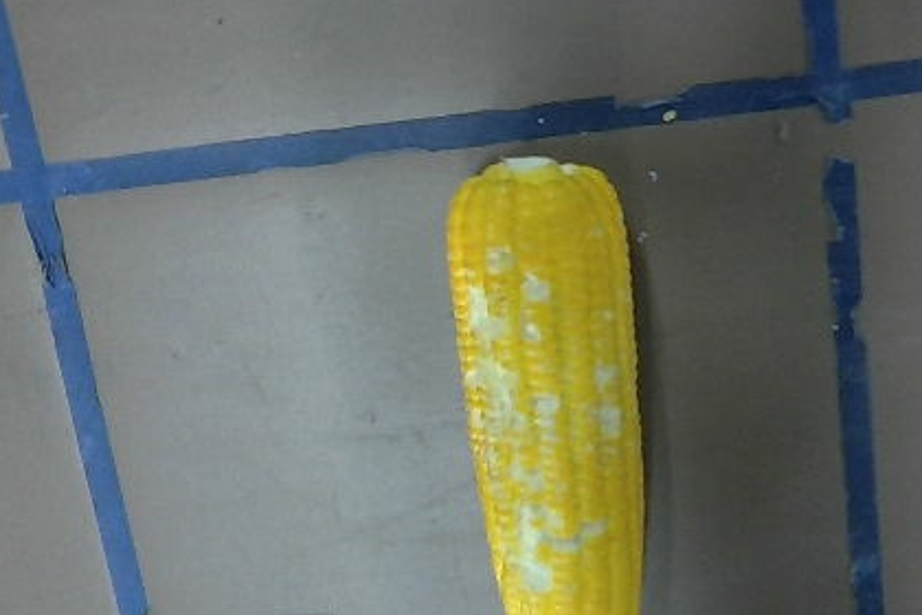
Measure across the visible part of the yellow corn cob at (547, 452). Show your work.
Real span ≈ 4.7 cm
Edge pixels: (474, 459), (640, 445)
Span in pixels = √((640 - 474)² + (459 - 445)²) = 167 px
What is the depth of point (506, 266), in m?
0.261
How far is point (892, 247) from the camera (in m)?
0.311
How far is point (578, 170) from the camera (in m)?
0.280
